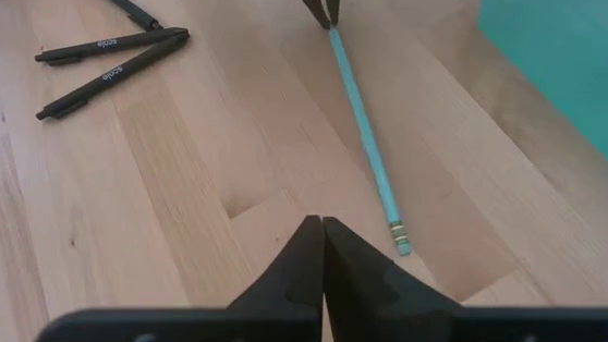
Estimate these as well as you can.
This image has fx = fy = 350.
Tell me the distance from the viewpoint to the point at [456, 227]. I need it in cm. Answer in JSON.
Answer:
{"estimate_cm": 21.6}
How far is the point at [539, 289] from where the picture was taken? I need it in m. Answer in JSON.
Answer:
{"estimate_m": 0.198}
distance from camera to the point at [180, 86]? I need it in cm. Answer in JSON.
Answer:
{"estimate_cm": 28.5}
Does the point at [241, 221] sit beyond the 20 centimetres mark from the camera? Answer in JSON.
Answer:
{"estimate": true}
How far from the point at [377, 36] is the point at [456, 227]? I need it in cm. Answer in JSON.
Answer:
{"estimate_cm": 15.4}
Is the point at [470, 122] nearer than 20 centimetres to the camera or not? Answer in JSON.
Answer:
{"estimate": false}
